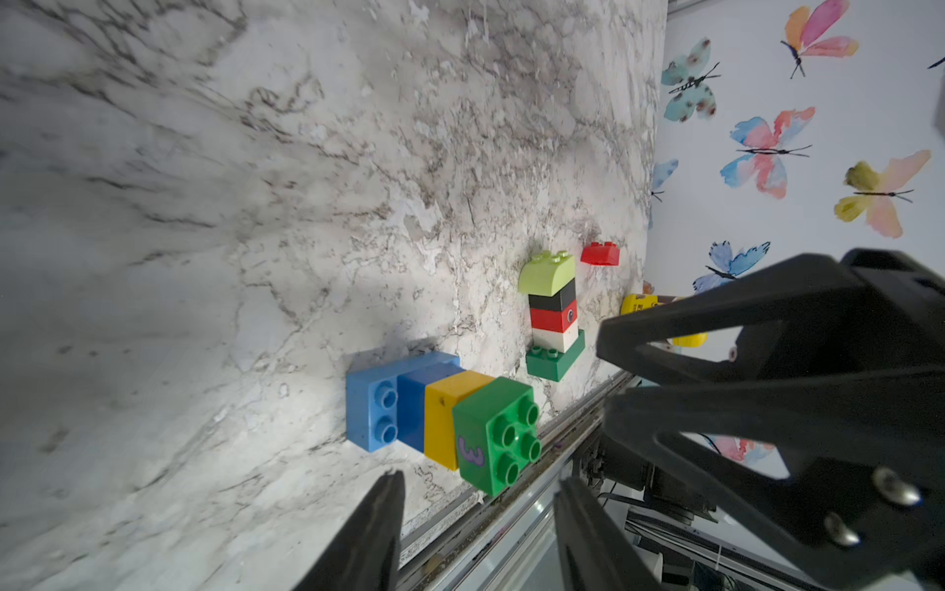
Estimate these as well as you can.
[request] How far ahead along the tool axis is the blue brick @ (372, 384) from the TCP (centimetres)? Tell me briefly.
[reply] About 5.8 cm, forward only.
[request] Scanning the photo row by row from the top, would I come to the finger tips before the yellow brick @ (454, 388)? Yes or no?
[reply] No.
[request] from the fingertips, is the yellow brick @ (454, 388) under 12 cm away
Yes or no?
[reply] Yes
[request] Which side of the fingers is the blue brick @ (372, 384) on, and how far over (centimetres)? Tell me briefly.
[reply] Best guess: 4.8 cm left.
